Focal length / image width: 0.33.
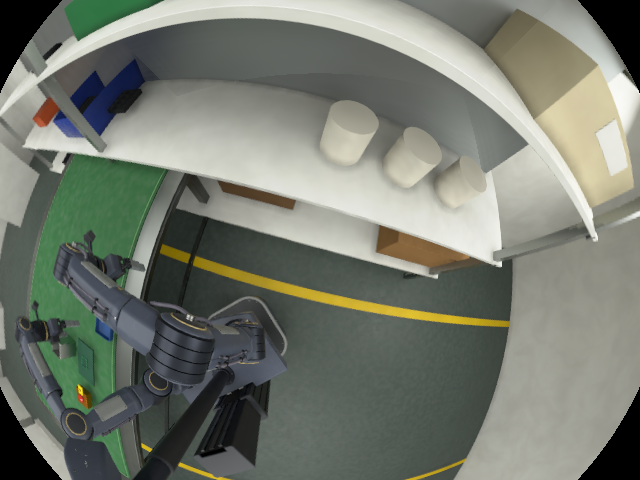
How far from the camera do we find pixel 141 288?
653 millimetres

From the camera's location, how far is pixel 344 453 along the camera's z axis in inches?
49.85

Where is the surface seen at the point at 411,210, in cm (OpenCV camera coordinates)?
(38.0, -12.3, 82.0)

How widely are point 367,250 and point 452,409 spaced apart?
7.286 feet

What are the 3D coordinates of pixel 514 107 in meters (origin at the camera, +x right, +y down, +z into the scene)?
(0.366, -0.250, 0.221)

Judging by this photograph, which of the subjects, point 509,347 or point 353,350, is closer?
point 353,350

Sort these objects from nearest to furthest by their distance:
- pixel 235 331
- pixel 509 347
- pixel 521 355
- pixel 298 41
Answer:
pixel 235 331
pixel 298 41
pixel 521 355
pixel 509 347

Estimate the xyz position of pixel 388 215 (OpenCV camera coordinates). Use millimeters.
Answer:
(266, -95, 792)

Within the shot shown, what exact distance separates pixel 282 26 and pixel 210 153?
0.62 metres

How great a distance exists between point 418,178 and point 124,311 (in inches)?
37.24

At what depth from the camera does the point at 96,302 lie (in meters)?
0.18

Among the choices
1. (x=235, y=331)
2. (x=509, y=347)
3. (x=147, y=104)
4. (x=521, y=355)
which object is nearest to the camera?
(x=235, y=331)

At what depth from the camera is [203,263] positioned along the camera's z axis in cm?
150.9

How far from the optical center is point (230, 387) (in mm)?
623

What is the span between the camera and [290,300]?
1578mm

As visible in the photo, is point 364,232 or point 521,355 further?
point 521,355

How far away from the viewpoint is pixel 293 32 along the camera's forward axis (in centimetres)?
57.0

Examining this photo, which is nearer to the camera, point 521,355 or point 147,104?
point 147,104

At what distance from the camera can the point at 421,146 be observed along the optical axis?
0.67 meters

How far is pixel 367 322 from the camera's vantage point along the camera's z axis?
64.54 inches

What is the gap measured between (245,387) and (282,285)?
0.98 metres

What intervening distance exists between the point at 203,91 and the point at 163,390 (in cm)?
131.1

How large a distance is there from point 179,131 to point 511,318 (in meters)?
3.83
